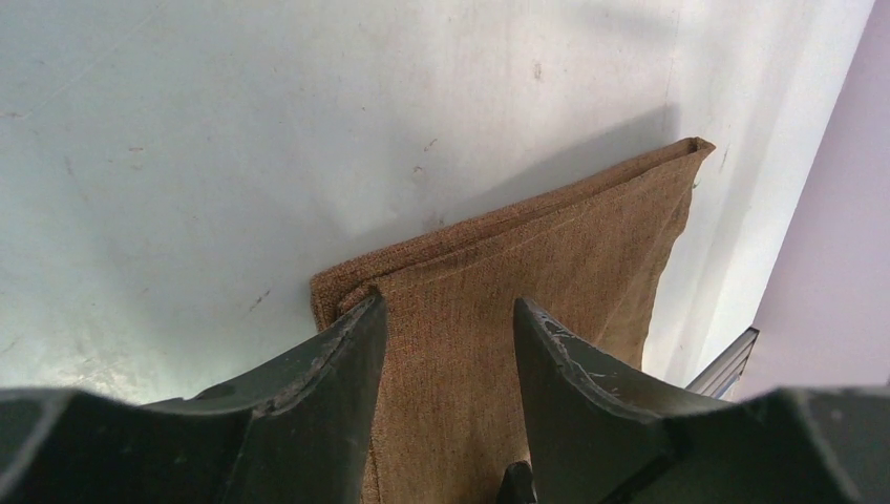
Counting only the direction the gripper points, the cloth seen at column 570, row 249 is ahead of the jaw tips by 49 millimeters.
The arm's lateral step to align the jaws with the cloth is 57 millimeters to the right.
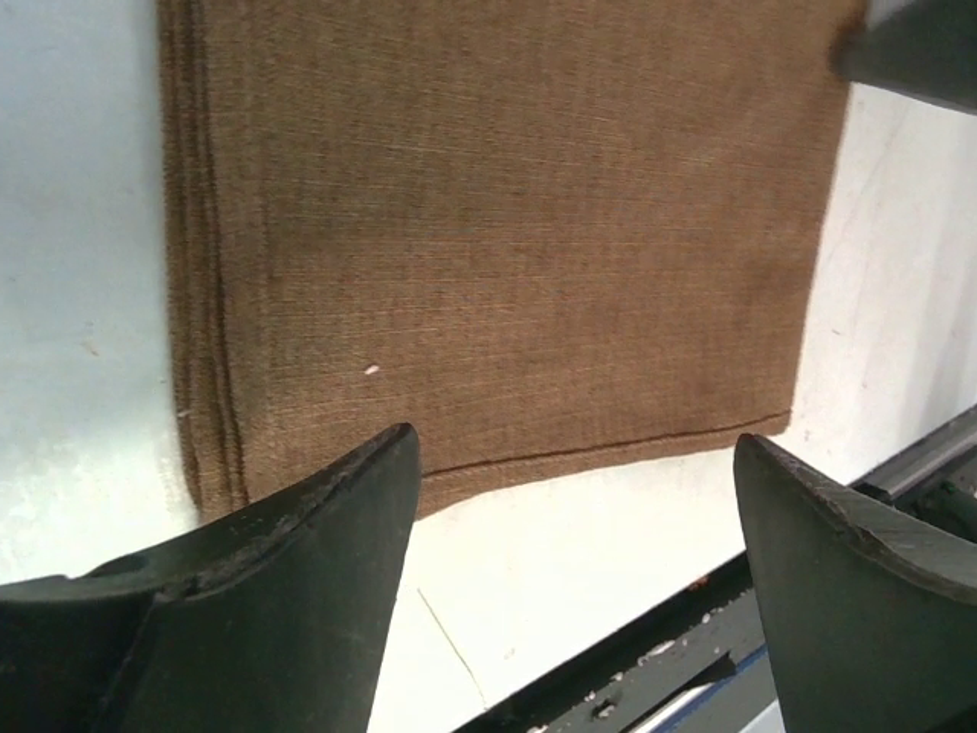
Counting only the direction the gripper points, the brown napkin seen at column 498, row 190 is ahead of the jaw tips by 72 millimeters.
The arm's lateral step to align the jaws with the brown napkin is 21 millimeters to the left.
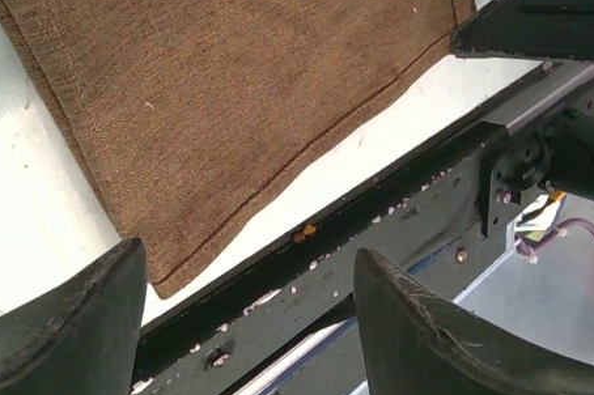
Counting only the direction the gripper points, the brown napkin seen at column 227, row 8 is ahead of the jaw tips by 114 millimeters.
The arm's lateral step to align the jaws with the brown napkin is 9 millimeters to the left.
